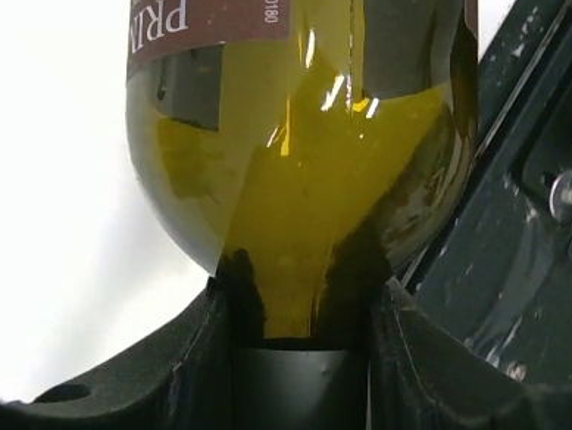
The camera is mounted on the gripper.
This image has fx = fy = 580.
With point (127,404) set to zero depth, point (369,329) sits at 5 centimetres.
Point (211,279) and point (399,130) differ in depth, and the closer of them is point (399,130).
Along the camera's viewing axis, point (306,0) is 10 centimetres out.
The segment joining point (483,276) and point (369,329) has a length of 18 centimetres.
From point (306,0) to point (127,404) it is 7 centimetres.
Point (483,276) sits 29 centimetres from the camera.
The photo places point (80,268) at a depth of 24 centimetres.
